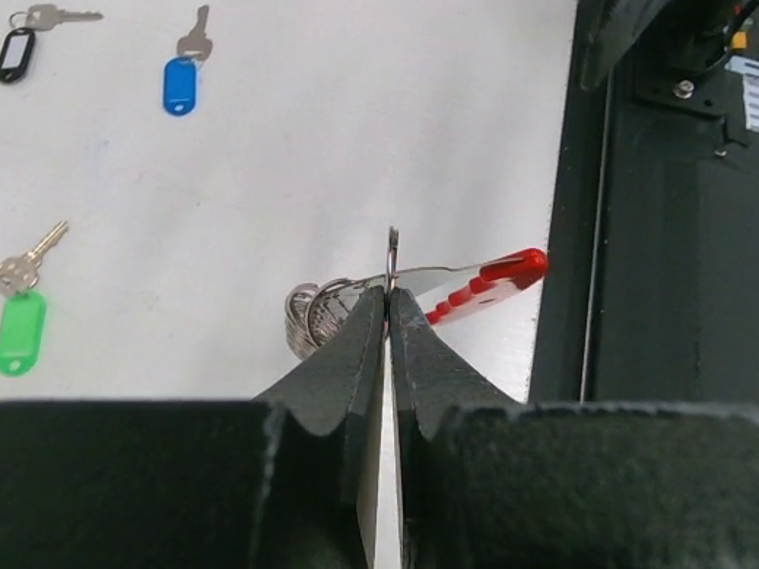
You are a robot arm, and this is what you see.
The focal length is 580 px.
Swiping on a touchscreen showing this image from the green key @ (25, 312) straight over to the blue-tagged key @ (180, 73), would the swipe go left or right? right
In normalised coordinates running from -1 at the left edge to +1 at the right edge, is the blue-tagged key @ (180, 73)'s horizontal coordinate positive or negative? negative
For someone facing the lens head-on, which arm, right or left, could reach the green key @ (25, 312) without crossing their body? right
